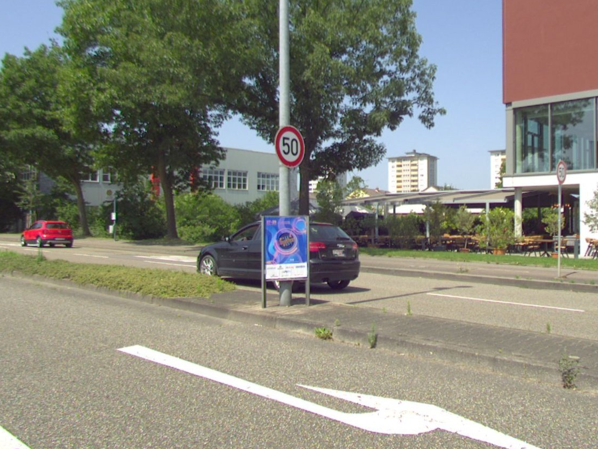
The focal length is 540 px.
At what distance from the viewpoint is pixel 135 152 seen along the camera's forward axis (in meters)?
33.1

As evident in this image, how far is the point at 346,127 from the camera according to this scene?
869 inches

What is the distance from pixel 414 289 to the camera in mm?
11832

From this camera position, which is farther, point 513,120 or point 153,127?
point 153,127

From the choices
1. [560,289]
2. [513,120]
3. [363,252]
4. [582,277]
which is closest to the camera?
[363,252]

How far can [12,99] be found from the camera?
37763 mm

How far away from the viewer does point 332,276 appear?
31.3 feet

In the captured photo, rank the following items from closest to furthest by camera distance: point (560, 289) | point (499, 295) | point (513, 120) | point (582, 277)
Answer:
1. point (499, 295)
2. point (560, 289)
3. point (582, 277)
4. point (513, 120)

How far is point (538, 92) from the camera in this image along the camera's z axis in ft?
79.2

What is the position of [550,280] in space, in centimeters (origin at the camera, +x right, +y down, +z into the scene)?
(637, 140, 1303)

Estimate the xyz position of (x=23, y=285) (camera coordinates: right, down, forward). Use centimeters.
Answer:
(-587, 125, 1239)

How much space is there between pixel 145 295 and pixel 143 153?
25.3 metres

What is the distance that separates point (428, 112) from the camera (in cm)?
2254

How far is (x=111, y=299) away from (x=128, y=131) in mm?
26672

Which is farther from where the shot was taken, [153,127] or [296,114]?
[153,127]

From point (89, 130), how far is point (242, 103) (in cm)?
1220

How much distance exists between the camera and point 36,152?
40.8 m

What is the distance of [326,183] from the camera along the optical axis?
2665cm

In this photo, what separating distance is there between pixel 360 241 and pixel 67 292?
5.78 metres

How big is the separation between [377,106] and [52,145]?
27.2 m

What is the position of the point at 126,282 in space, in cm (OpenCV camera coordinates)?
(-299, 99, 987)

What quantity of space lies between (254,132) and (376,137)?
8.40 meters
